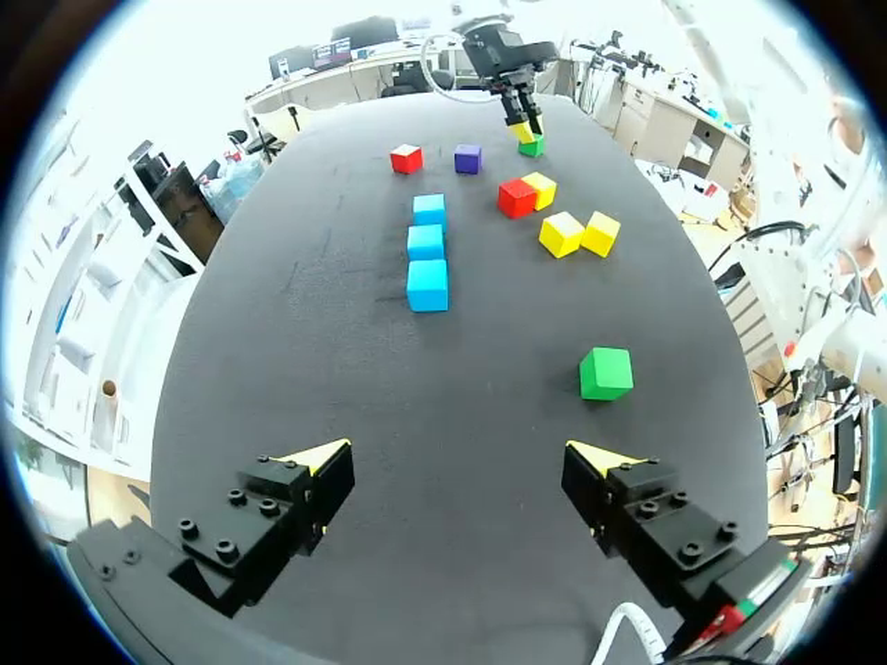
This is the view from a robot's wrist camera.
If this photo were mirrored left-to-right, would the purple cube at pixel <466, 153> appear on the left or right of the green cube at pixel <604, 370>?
Right.
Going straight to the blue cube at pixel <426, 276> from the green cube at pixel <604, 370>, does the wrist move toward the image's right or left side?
Left.
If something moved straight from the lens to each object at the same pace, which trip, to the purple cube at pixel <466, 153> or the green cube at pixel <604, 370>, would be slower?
The purple cube.
